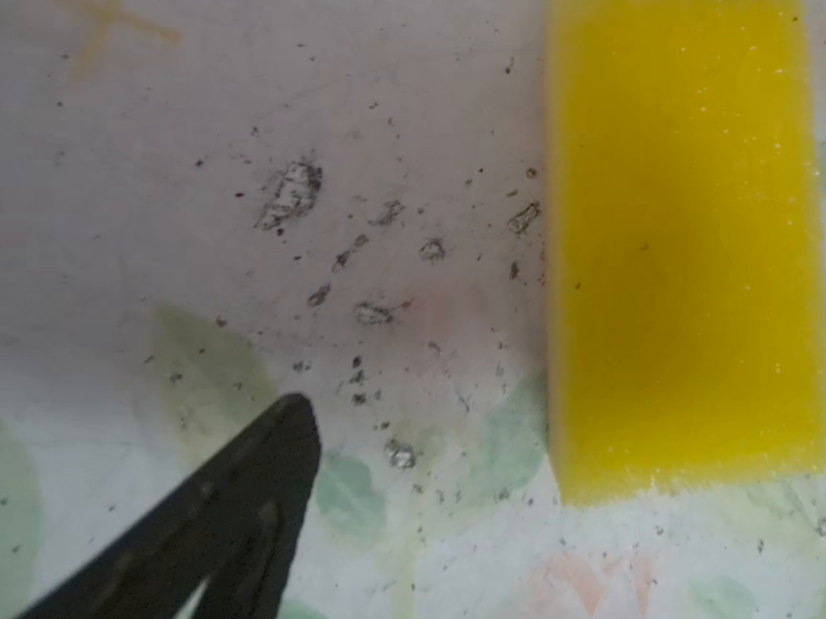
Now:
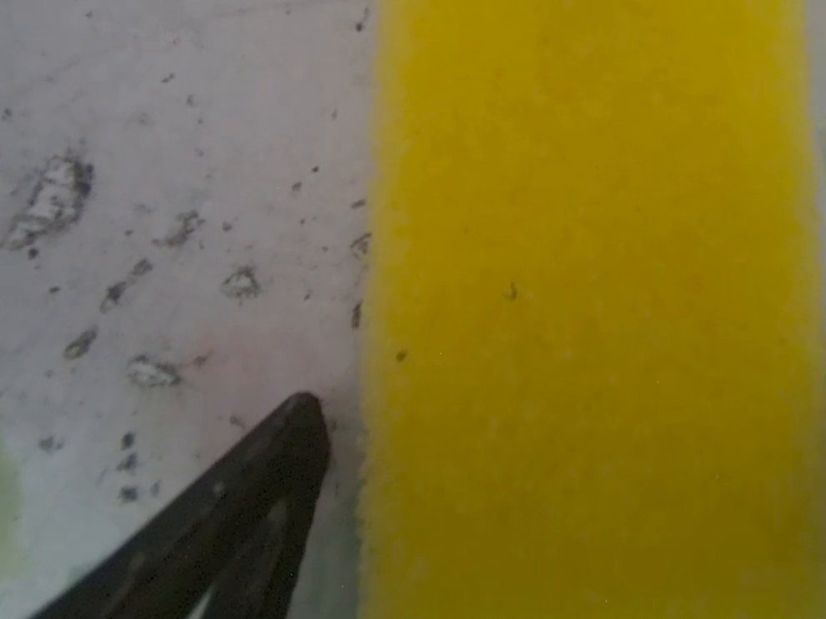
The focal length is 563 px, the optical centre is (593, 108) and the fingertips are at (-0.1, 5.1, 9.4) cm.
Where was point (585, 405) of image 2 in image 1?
[680, 319]
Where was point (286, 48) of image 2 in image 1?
[457, 85]
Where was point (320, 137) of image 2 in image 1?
[483, 148]
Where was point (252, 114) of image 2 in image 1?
[435, 132]
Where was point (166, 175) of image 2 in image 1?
[375, 175]
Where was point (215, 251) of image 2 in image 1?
[413, 228]
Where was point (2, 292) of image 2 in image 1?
[258, 260]
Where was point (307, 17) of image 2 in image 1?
[471, 63]
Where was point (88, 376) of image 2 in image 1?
[326, 318]
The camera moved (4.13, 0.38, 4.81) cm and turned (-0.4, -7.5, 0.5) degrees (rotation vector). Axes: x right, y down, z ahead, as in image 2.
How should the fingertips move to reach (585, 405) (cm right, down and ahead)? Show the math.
In image 1: (680, 319)
Lens distortion: small
Without the rotation = (680, 319) rotated by (0.4, 7.5, -0.5) degrees = (759, 320)
Parallax in x = 759 - 585 = 174 px
Pixels from centre = 759 - 593 = 166 px
Depth = (focal length * move right - pixels from centre * move ahead) / parallax = (563 * 4.13 - 166 * 4.81) / 174 = (2325.19 - 798.46) / 174 = 1526.73 / 174 = 8.8 cm
Right of the camera ~ -0.1 cm
Down from the camera ~ 4.4 cm
Offset = (right, down, depth) - fingertips = (-0.1, 4.4, 8.8) - (-0.1, 5.1, 9.4) = (0.0, -0.7, -0.6) cm
Would the fingertips close on that exact spot? yes
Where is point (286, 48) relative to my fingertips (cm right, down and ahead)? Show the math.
In image 1: (457, 85)
Lens distortion: small
Without the rotation = (457, 85) rotated by (0.4, 7.5, -0.5) degrees = (533, 82)
Parallax in x = 533 - 286 = 247 px
Pixels from centre = 533 - 593 = -60 px
Depth = (focal length * move right - pixels from centre * move ahead) / parallax = (563 * 4.13 - (-60) * 4.81) / 247 = (2325.19 - (-288.6)) / 247 = 2613.79 / 247 = 10.6 cm
Right of the camera = (x - centre x) * depth / focal length = (286 - 593) * 10.6 / 563 = -5.8 cm
Down from the camera = (y - centre y) * depth / focal length = (48 - 108) * 10.6 / 563 = -1.1 cm
Offset = (right, down, depth) - fingertips = (-5.8, -1.1, 10.6) - (-0.1, 5.1, 9.4) = (-5.7, -6.2, 1.2) cm
Would the fingertips close on that exact spot? no
